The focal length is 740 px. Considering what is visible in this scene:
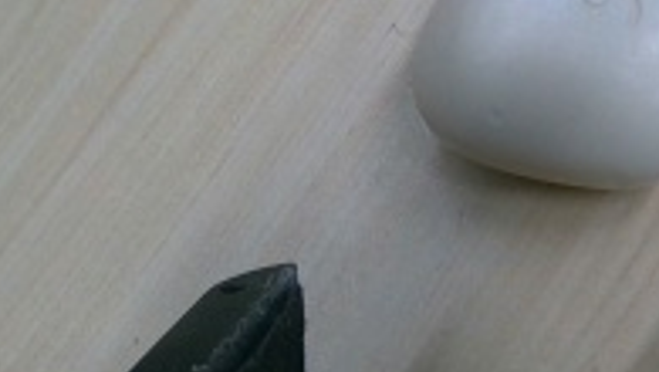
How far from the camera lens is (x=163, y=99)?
0.159 metres

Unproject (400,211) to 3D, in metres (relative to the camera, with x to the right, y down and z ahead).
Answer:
(0.013, 0.005, 0.138)

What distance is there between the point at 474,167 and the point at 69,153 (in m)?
0.081

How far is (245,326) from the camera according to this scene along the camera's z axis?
3.24 inches

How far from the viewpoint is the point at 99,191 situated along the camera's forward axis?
0.513 feet

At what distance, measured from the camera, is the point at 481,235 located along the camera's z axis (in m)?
0.132

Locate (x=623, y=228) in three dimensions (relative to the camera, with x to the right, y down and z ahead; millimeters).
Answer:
(53, 7, 126)

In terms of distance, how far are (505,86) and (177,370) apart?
0.065 m

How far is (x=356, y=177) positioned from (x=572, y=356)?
53 millimetres

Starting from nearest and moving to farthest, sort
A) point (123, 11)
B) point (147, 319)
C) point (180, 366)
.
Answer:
point (180, 366) → point (147, 319) → point (123, 11)

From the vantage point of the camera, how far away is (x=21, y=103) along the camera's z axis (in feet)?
0.551

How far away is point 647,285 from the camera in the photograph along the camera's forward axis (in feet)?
0.398

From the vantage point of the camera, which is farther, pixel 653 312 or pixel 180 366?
pixel 653 312

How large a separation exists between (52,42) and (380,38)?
0.070m

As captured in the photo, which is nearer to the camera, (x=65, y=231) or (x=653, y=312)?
(x=653, y=312)

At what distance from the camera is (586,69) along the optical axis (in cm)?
10.6

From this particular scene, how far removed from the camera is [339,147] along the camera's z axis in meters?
0.146

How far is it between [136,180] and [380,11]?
2.30 inches

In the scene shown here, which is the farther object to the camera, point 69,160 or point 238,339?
point 69,160

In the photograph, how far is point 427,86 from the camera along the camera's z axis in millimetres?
121

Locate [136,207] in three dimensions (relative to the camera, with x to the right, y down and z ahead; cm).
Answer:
(-3.6, 0.5, 15.3)

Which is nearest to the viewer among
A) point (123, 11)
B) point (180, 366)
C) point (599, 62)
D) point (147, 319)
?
point (180, 366)

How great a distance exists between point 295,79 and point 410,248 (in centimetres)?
4.2
